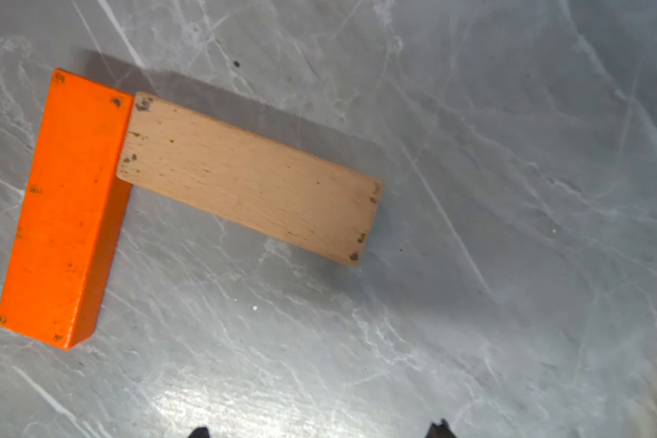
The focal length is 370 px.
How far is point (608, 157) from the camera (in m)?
0.13
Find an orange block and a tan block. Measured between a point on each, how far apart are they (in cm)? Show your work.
Orange block: pixel (65, 210), depth ≈ 12.8 cm
Tan block: pixel (251, 177), depth ≈ 12.4 cm
Gap in the image plane ≈ 6.7 cm
Depth gap = 12.8 - 12.4 = 0.4 cm
Total distance = √(gap in the image plane² + depth gap²) = √(6.7² + 0.4²) = 6.7 cm
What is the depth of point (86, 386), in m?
0.15
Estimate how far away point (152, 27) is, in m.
0.14
